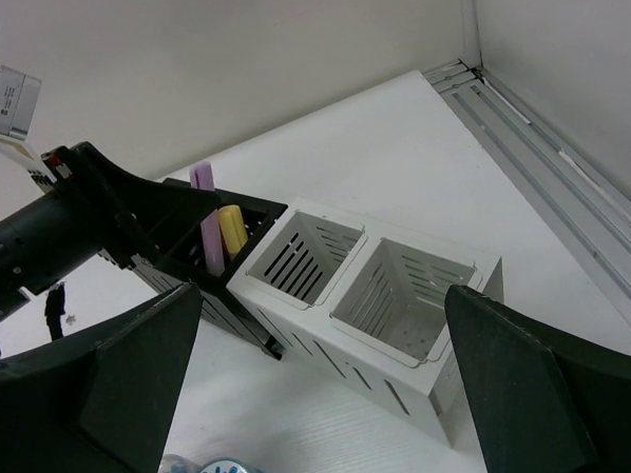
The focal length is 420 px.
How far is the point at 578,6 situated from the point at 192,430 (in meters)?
0.60

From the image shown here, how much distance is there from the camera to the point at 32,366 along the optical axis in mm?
77

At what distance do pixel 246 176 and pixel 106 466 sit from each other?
0.60 metres

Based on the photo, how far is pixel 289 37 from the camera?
630 millimetres

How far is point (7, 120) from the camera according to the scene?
0.26 metres

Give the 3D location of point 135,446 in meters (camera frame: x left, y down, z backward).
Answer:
(0.044, 0.052, -0.102)

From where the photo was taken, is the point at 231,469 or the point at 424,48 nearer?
the point at 231,469

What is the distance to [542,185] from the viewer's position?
1.555 feet

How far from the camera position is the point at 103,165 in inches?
11.24

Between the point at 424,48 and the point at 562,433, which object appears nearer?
the point at 562,433

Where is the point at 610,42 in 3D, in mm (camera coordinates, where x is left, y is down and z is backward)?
(-298, -196, -411)

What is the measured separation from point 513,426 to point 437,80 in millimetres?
675

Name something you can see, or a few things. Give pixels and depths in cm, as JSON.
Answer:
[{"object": "white organizer", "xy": [345, 301], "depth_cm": 30.1}]

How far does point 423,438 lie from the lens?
0.34m

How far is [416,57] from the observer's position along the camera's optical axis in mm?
689

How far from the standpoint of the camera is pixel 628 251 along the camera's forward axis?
0.39 metres

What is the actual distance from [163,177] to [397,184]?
1.465 feet

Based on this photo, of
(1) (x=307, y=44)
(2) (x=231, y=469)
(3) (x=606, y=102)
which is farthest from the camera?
(1) (x=307, y=44)
